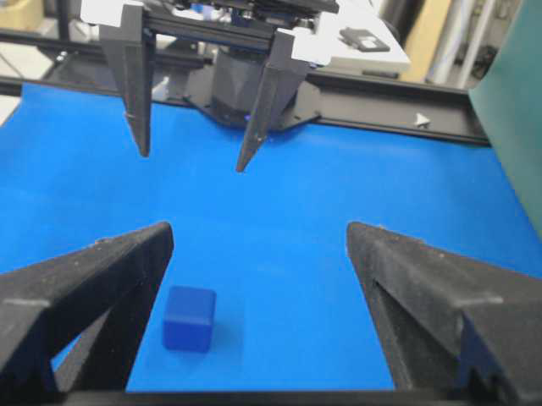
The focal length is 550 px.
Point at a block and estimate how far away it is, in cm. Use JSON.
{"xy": [188, 318], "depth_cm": 42.6}
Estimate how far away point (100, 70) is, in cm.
83.7
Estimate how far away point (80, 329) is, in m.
0.102
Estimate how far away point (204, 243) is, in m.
0.575
